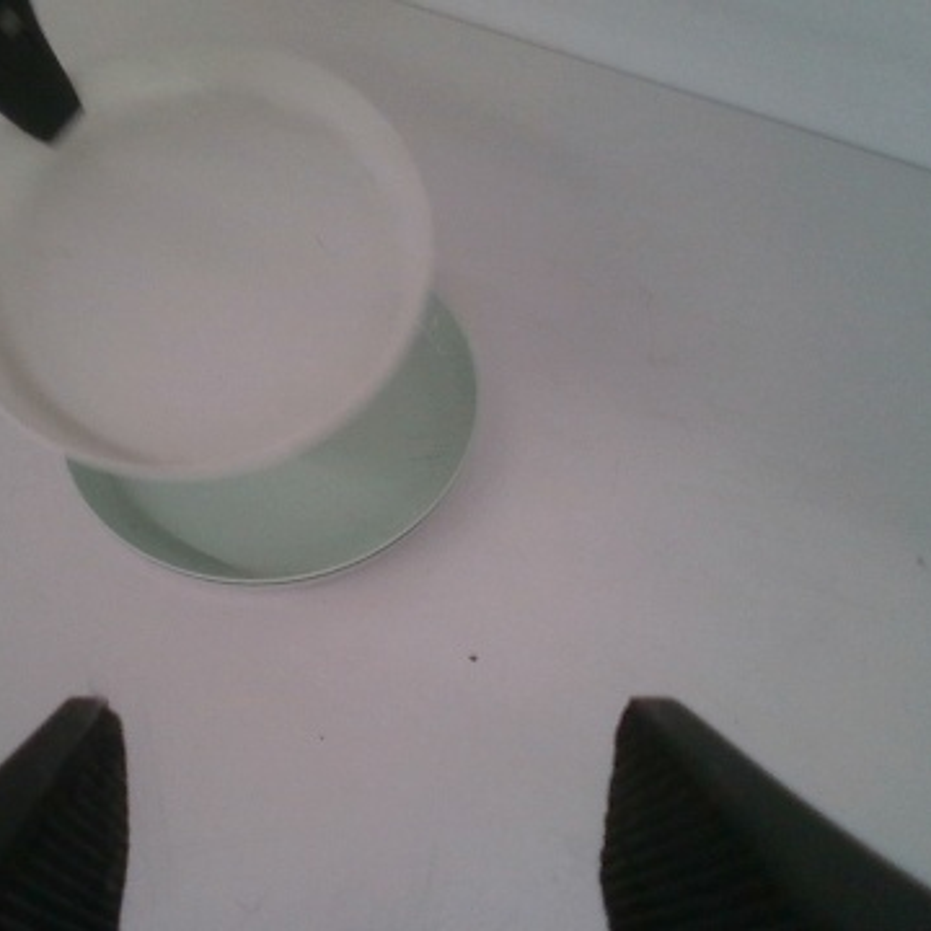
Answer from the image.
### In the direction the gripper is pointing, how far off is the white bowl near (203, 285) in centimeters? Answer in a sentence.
The axial distance from the jaws to the white bowl near (203, 285) is 34.5 cm.

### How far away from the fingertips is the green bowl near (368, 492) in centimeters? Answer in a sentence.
The Euclidean distance from the gripper fingertips to the green bowl near (368, 492) is 38.7 cm.

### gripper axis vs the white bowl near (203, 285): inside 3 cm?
no

